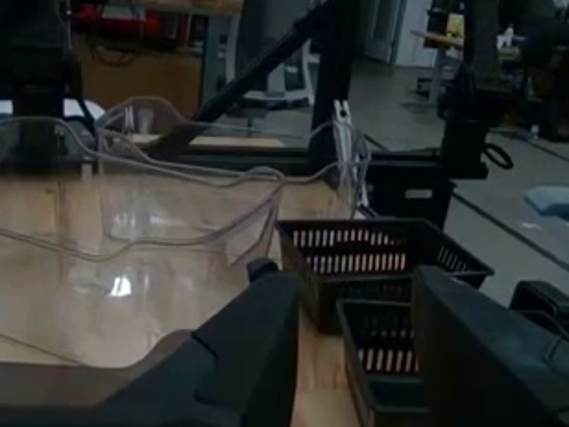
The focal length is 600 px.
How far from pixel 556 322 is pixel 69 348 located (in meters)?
0.350

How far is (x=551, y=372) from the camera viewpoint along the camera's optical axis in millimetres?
65

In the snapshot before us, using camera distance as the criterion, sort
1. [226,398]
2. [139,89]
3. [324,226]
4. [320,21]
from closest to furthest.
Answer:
1. [226,398]
2. [324,226]
3. [320,21]
4. [139,89]

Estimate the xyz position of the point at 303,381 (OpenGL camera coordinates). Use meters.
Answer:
(0.014, -0.114, -0.409)

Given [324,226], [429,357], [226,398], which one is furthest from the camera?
[324,226]

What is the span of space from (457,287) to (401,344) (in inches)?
13.71

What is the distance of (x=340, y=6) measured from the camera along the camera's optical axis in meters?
0.709

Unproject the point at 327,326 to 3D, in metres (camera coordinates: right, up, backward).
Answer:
(0.034, -0.087, -0.464)

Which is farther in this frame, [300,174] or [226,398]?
[300,174]

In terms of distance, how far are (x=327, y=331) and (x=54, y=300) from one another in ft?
0.688

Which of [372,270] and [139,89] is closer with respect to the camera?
[372,270]

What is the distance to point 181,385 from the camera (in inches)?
2.50

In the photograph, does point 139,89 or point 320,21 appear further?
point 139,89

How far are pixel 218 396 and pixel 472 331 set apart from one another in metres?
0.035

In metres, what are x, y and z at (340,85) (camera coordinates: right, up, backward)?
(0.071, 0.160, -0.744)

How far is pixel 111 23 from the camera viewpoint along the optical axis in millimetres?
2440

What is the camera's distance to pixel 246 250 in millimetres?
575

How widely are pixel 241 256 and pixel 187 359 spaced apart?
500mm

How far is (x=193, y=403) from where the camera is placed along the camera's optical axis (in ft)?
0.196

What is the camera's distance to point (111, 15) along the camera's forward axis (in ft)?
7.969

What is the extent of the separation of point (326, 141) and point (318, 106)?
4.6 cm

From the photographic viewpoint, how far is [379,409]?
33.1cm

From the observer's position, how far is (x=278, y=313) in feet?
0.273
